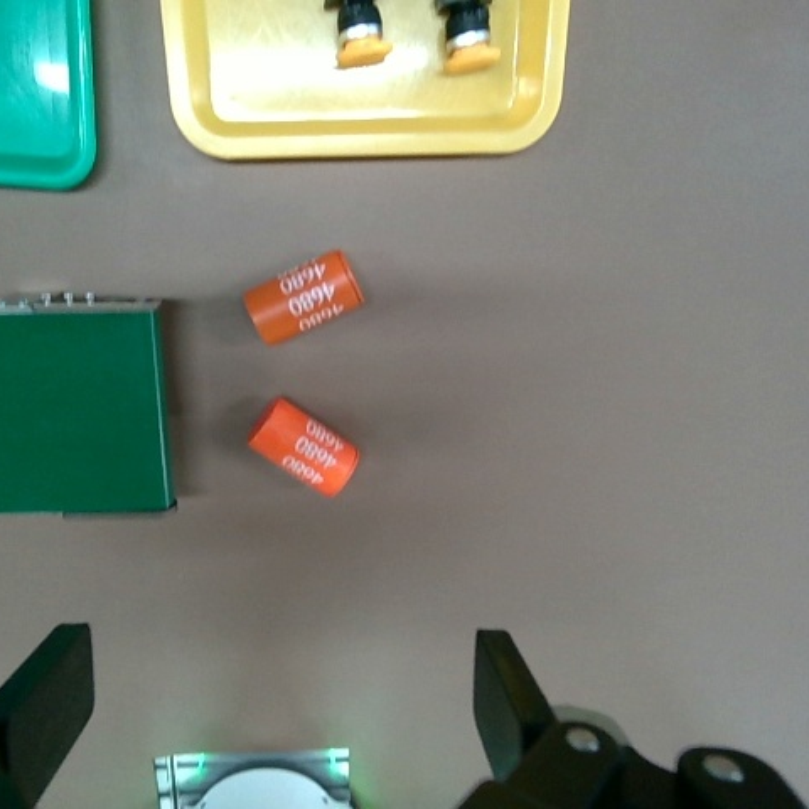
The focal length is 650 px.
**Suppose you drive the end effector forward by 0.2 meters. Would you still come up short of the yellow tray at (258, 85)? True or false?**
True.

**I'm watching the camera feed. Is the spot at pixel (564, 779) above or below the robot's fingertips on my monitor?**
Below.

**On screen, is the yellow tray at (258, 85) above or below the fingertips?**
Above.

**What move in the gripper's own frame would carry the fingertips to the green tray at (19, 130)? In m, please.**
left: 0.207, up: 0.219, forward: 0.321

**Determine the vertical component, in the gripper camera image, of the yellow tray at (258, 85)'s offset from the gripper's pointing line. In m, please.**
up: 0.250

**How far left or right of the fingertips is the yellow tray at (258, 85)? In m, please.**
left: 0.038

